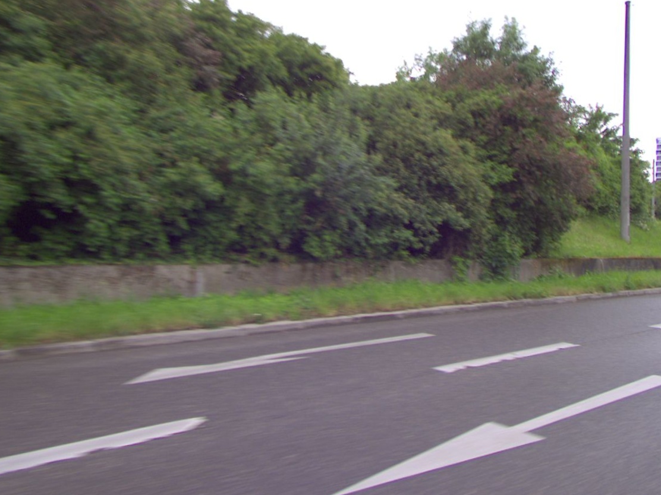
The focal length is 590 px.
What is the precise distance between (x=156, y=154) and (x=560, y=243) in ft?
52.3

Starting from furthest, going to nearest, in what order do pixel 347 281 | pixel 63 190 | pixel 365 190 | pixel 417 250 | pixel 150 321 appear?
pixel 417 250, pixel 347 281, pixel 365 190, pixel 63 190, pixel 150 321

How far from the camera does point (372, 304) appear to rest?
10.9 metres

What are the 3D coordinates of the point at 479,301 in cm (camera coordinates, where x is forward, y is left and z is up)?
(1275, -322, -112)

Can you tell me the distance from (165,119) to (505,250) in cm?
974

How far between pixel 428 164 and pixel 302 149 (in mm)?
3845

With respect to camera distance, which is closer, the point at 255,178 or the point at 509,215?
the point at 255,178

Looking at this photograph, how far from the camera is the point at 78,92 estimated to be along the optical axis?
1047cm

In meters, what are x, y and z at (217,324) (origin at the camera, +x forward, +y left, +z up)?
(8.70, 1.66, -1.10)

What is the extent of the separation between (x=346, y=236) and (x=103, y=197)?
18.4ft

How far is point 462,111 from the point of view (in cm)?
1668

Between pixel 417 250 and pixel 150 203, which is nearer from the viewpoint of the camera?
pixel 150 203

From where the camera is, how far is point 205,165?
36.1ft

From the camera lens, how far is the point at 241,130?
1294cm

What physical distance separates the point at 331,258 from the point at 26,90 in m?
6.55

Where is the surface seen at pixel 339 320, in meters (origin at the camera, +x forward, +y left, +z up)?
(9.97, -0.16, -1.18)

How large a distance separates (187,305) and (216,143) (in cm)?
348

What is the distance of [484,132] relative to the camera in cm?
1665

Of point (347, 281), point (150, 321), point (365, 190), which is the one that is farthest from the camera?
point (347, 281)

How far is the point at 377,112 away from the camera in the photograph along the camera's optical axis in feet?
49.7

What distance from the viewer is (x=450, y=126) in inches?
668

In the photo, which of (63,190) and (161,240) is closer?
(63,190)

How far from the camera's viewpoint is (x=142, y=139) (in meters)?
10.8
